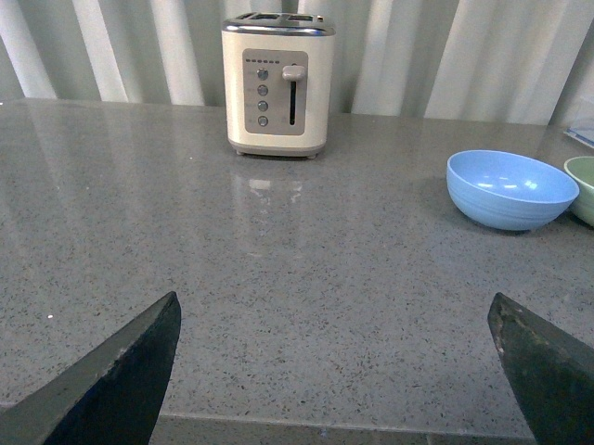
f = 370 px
**Question:** How far is the green bowl at 583,185 displaced sideways from the gripper fingers?
**Answer:** Just about 298 mm to the right.

**Question:** To get my fingers lined up with the blue bowl at 510,187, which way and how far do I move sideways?
**Answer:** Approximately 254 mm to the right.

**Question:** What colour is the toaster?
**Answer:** The toaster is cream with a grey front panel.

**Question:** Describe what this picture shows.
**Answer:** A gripper's two dark fingers reach in over a speckled grey countertop with a toaster near the back, bowls on the right, and a pale curtain behind.

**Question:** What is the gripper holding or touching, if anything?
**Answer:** Nothing.

**Question:** What's the along-axis gap between the gripper tips and the green bowl at 583,185?
**Answer:** 284 mm in the pointing direction.

